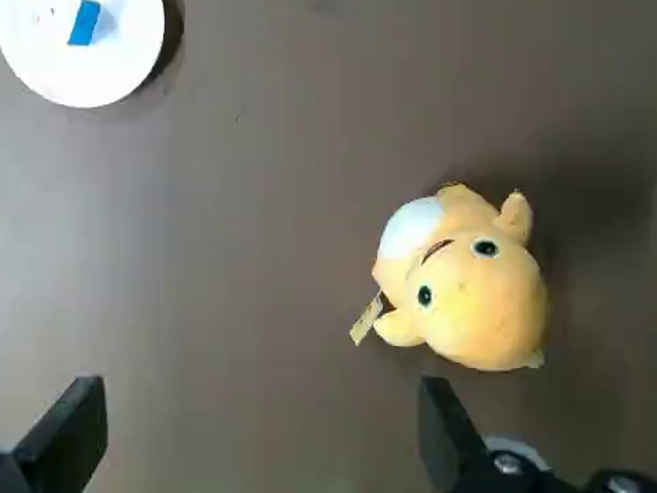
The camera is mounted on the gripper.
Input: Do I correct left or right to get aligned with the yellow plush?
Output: Right
